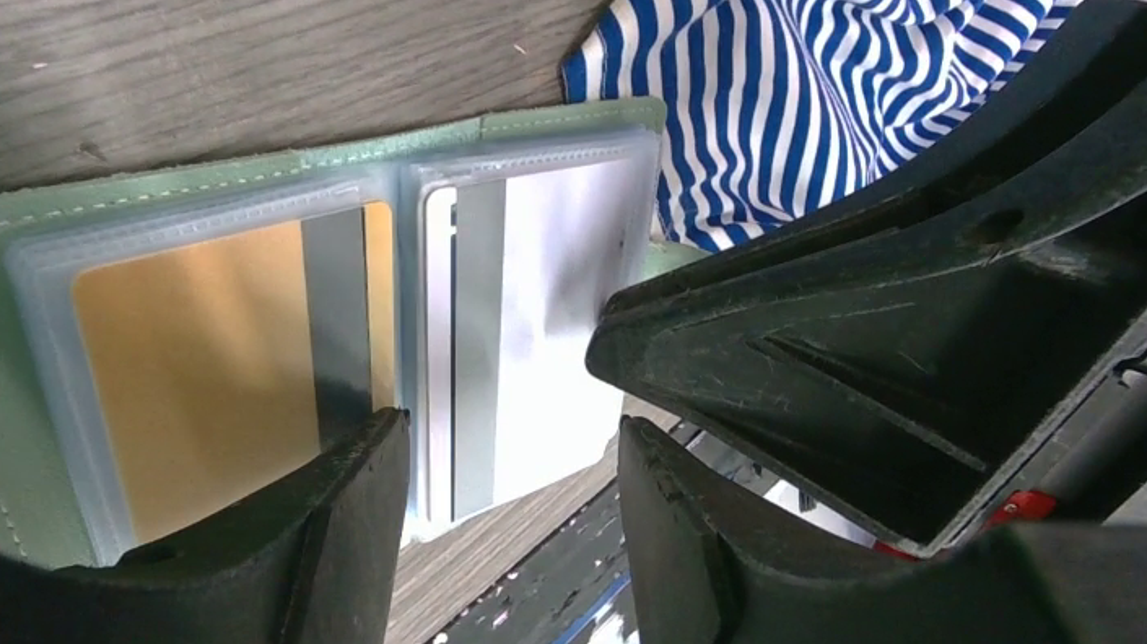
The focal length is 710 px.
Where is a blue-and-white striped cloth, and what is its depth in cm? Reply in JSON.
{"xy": [822, 51], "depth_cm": 22.5}
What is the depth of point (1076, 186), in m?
0.108
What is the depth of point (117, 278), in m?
0.098
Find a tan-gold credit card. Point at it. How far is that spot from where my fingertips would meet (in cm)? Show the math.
Where the fingertips would meet: pixel (510, 424), depth ≈ 14.9 cm
Tan-gold credit card: pixel (236, 326), depth ≈ 11.4 cm
Forward = object depth − fingertip depth = 11.4 − 14.9 = -3.5 cm
Right of the fingertips ≈ -4.4 cm
Down from the fingertips ≈ -2.0 cm
Straight-line distance = √(forward² + right² + down²) = √((-3.5)² + (-4.4)² + (-2.0)²) = 6.0 cm
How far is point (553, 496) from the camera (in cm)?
23.0
